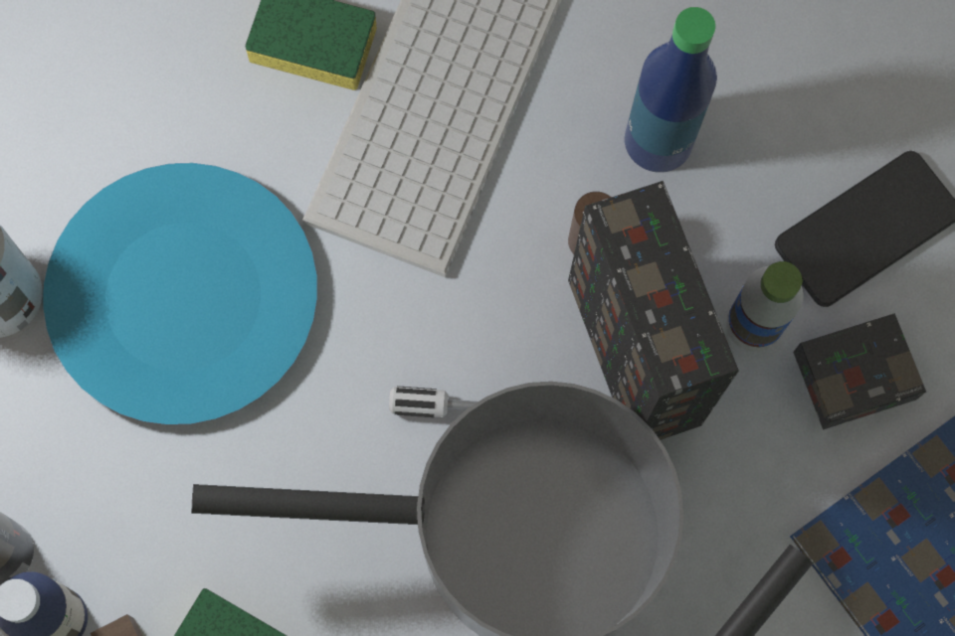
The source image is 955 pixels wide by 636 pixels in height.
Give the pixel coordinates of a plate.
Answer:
(180, 293)

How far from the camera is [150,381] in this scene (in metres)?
1.424

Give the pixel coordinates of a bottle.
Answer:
[765,306]

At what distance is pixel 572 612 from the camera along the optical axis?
1383mm

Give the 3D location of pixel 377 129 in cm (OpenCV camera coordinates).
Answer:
(-8.6, -16.1, 147.8)

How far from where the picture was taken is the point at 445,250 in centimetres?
145.3

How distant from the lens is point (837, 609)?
1392 millimetres

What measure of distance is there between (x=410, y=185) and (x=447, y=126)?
0.063 m

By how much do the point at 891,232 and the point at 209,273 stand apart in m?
0.580

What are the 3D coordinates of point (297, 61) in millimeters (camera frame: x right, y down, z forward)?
(-154, -220, 1478)

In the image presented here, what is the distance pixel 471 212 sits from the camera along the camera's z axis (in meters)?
1.464

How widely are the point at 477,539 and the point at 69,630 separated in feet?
1.074

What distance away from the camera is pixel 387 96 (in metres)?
1.486

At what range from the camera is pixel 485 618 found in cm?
138.1

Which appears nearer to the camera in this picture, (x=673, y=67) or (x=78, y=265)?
(x=673, y=67)

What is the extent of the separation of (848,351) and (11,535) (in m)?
0.682

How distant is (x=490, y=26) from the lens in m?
1.509

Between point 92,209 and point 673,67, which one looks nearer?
point 673,67
